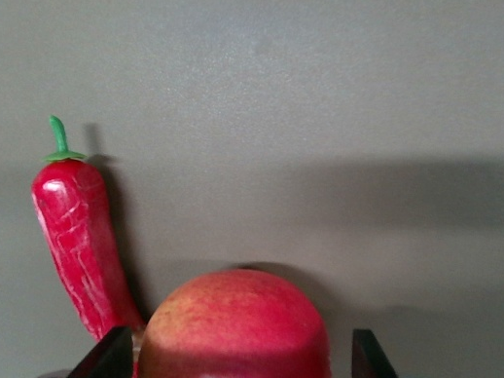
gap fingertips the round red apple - 39 mm.
